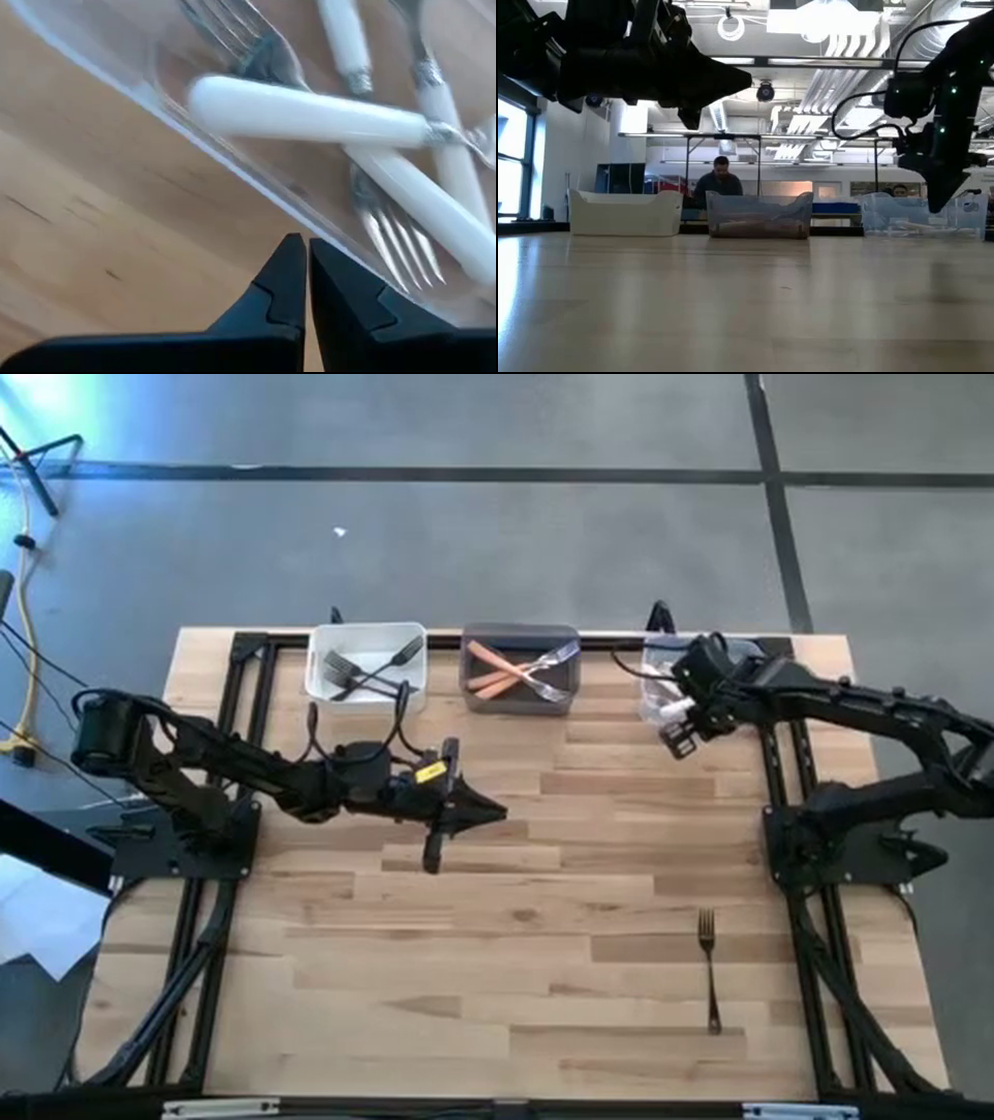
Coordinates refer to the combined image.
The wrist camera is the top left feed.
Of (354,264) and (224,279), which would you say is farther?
(224,279)

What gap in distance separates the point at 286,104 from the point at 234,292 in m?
0.079

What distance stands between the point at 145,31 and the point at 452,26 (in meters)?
0.130

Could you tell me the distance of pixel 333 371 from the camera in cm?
7.6

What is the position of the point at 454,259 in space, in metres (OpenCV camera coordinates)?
(0.093, 0.033, 0.164)

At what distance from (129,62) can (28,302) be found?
0.327 ft

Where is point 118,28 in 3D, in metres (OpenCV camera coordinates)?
(-0.050, -0.061, 0.152)

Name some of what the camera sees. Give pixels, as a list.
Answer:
- clear bin [130,79]

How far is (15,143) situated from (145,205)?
0.052 m

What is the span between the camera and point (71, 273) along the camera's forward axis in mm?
152

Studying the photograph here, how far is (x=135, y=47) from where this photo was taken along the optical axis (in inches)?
6.00

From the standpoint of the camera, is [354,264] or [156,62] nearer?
[354,264]

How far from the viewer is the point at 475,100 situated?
16.3cm

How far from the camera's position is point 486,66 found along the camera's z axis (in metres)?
0.163

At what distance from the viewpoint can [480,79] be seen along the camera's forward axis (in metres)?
0.163

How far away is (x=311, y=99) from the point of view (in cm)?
13.0

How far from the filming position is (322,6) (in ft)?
0.488
